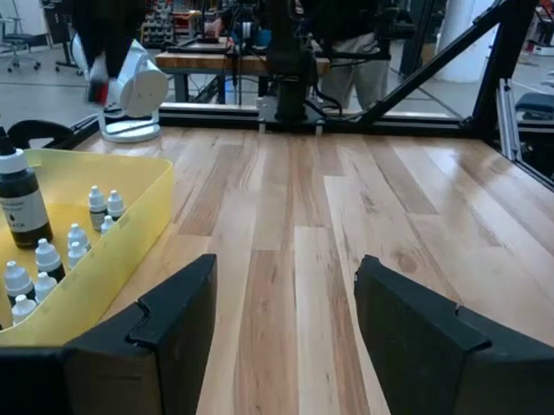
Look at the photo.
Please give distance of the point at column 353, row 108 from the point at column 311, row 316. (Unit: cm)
64.2
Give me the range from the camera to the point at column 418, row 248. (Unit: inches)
15.4
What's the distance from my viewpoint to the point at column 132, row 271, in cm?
34.2
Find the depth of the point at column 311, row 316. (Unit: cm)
30.2
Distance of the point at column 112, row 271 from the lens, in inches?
12.3
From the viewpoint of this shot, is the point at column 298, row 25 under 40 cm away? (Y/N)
N
